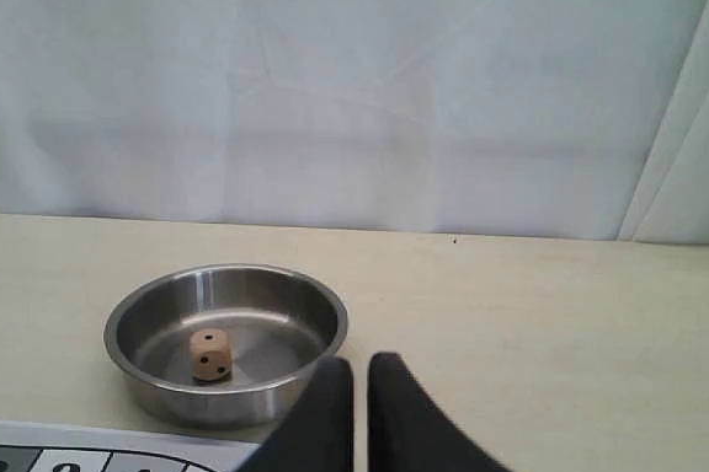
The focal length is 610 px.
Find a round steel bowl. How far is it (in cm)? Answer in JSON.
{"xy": [283, 320], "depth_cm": 53.0}
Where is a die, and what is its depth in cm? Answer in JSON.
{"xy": [209, 343], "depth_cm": 44.9}
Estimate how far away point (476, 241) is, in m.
0.711
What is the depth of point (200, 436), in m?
0.410
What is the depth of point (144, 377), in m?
0.391
